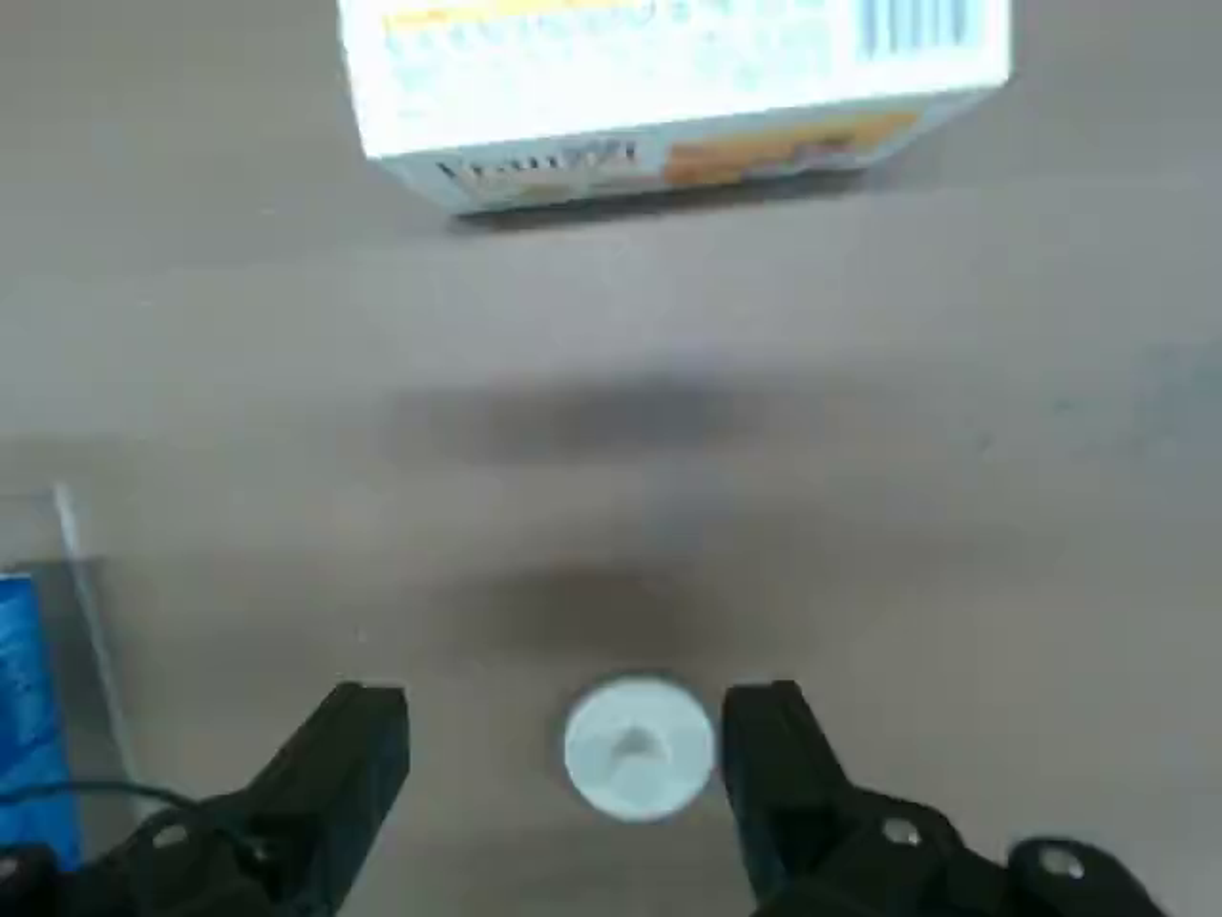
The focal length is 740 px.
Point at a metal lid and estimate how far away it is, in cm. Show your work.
Pixel: (640, 747)
Endpoints: (639, 677), (639, 822)
Apparent size = 822 - 677 = 145 px
Actual size ≈ 6.0 cm
Distance = focal length · actual size / apparent size = 740 · 6.0 / 145 = 30.6 cm
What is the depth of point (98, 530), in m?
0.286
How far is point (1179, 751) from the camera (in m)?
0.305
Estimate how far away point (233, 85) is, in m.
0.261
